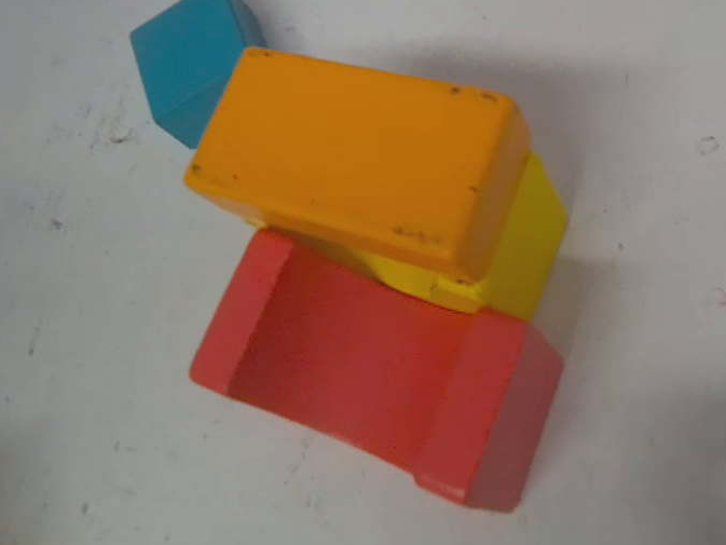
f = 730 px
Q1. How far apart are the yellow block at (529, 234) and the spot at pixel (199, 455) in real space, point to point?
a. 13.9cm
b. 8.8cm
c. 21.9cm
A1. b. 8.8cm

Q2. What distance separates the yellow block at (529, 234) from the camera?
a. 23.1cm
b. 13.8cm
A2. b. 13.8cm

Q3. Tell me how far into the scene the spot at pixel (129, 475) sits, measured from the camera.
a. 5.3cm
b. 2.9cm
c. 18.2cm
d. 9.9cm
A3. c. 18.2cm

